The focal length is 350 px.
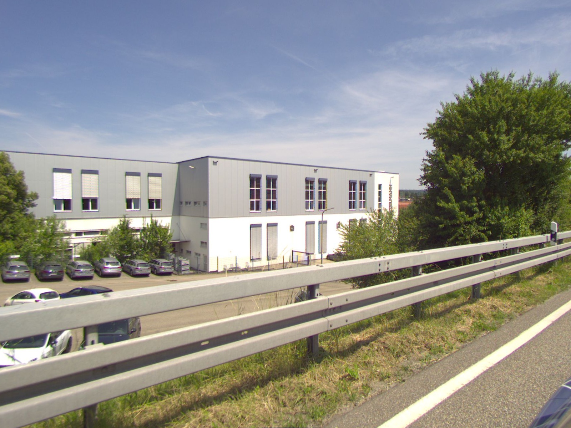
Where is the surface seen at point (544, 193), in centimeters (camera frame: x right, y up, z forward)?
(1479, 111, 2009)

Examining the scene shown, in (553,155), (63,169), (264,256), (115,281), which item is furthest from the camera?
(264,256)

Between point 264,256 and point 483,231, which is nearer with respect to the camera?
point 483,231

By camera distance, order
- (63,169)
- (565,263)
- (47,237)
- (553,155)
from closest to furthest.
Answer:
(565,263) < (553,155) < (47,237) < (63,169)

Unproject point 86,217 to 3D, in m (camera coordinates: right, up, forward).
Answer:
(-26.13, -0.46, 46.74)

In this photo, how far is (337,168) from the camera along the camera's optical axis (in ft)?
206

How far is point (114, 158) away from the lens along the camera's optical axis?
4860cm

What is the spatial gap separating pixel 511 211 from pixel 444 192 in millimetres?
3354

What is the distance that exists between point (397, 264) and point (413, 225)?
221 cm

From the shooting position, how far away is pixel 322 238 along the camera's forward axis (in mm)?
52644

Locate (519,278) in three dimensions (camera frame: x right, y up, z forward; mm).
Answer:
(4838, -1278, 7321)

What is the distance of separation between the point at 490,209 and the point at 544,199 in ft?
12.9

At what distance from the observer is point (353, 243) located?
1986 cm

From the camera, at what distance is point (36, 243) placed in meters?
36.6

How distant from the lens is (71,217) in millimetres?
45661

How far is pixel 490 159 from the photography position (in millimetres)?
18982

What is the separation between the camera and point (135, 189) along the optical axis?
50.3 metres

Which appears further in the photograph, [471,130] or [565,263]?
[471,130]

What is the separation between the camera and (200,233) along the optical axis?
49.0 meters

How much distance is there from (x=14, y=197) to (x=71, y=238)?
11.8 metres

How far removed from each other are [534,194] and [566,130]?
382 cm

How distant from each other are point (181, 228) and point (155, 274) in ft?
55.1

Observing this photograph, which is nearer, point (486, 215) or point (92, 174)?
point (486, 215)
